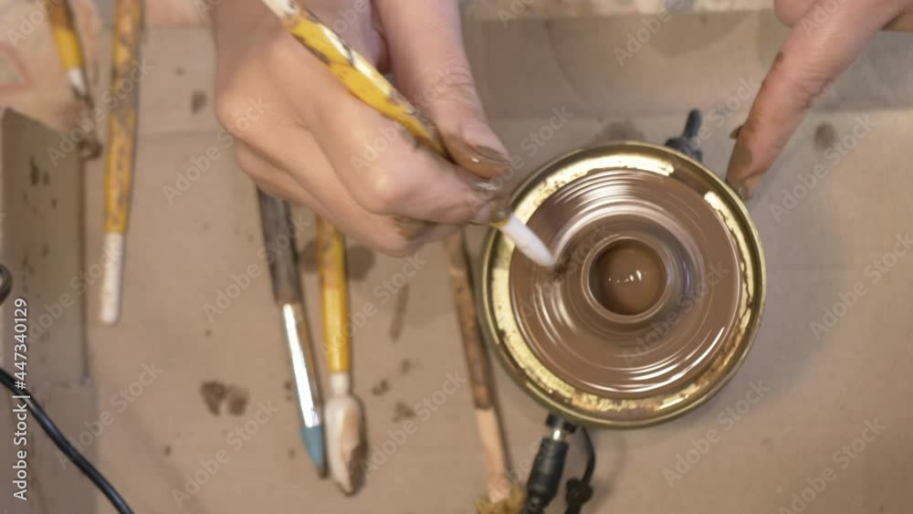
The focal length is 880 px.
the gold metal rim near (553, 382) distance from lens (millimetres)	287
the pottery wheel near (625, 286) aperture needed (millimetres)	89
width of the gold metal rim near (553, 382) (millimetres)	93
